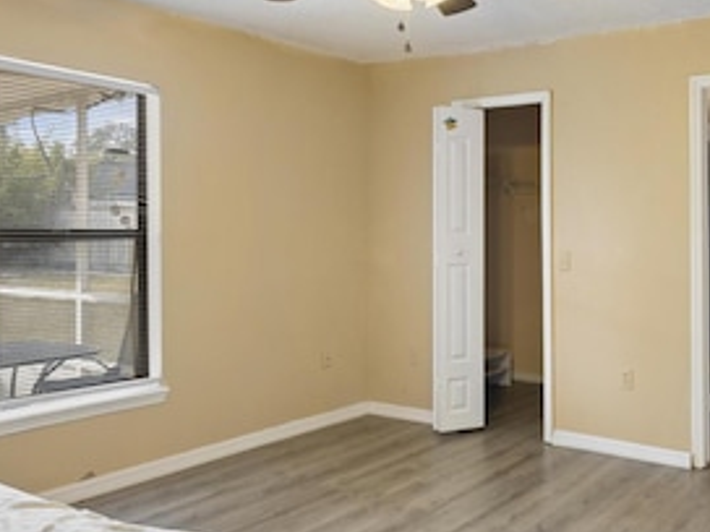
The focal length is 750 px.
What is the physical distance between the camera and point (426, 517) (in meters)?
3.44

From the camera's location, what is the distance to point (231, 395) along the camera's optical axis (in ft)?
15.0

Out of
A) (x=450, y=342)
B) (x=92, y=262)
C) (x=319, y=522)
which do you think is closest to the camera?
(x=319, y=522)

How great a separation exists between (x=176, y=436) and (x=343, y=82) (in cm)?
256

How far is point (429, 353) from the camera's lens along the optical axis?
5.17m

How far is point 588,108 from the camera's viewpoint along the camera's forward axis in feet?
14.2

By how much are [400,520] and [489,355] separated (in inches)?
125

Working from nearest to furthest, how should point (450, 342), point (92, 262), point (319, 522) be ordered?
point (319, 522)
point (92, 262)
point (450, 342)

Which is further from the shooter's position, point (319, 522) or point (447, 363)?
point (447, 363)

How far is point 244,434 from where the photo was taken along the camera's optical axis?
463 cm

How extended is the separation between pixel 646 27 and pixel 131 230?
304 centimetres

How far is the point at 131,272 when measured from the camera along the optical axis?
13.9ft

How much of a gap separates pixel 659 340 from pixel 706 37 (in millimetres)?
1696

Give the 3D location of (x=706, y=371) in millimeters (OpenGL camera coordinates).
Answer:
(1951, -586, -3904)

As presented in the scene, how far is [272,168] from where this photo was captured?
4.80m

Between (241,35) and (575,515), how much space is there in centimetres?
326

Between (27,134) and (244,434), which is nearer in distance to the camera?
(27,134)

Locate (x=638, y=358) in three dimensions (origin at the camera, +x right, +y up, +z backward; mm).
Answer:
(1649, -537, -4139)

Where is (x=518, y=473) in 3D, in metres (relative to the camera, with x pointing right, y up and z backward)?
(0.91, -1.13, -4.01)

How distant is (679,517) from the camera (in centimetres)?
325

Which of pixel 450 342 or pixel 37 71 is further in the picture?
pixel 450 342

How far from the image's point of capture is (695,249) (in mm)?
3876

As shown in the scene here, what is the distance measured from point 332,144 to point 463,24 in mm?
1334
